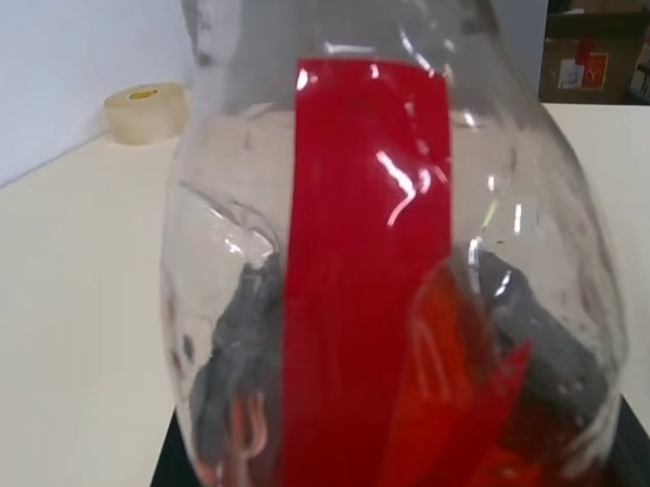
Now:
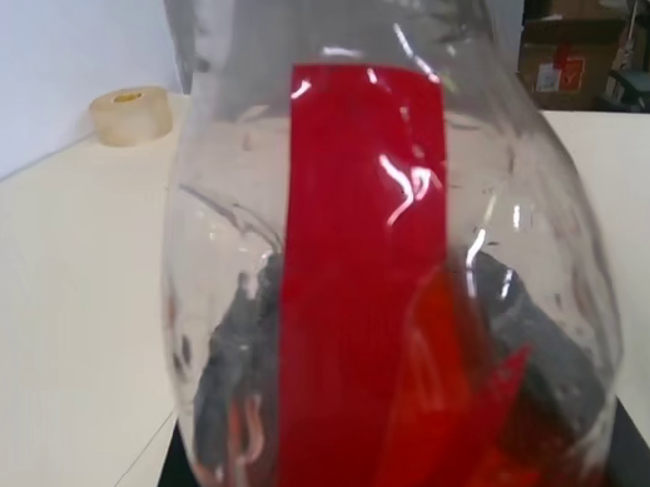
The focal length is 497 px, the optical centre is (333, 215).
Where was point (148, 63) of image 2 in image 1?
[163, 59]
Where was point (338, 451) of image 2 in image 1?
on the gripper
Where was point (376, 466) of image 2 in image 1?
on the gripper
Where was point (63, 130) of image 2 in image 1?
[77, 128]
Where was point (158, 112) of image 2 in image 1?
[174, 108]
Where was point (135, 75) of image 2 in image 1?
[151, 72]
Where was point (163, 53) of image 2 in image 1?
[179, 49]
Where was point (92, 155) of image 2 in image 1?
[106, 154]
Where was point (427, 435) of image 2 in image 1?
on the gripper
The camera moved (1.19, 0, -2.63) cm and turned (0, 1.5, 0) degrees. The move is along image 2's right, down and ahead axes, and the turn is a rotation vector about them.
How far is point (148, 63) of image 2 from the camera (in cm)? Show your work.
In image 1: (163, 59)
Lens distortion: small
Corrected for the turn = (163, 59) rotated by (0, -1.5, 0) degrees = (148, 58)
Parallax in y = 58 - 63 = -5 px, too small to triangulate
Depth by eye: about 78.1 cm
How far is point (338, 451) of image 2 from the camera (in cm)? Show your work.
In image 1: it moves with the camera, so can't triangulate
Depth by eye: about 7.5 cm
